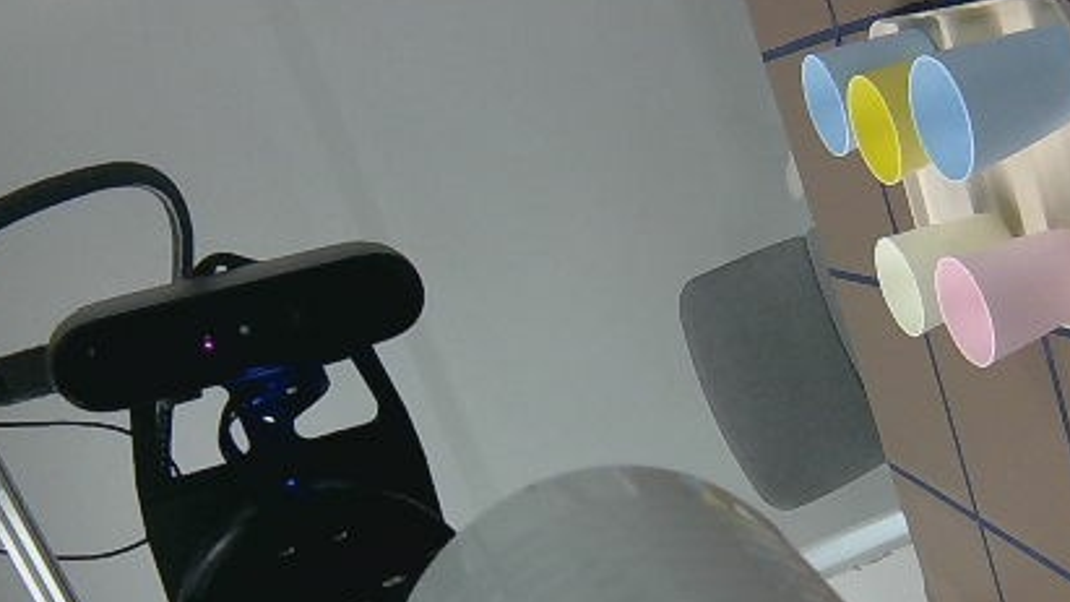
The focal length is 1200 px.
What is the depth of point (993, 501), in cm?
111.8
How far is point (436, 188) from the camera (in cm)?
218.2
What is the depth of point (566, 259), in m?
2.236
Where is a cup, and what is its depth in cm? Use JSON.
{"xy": [1003, 295], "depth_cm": 75.5}
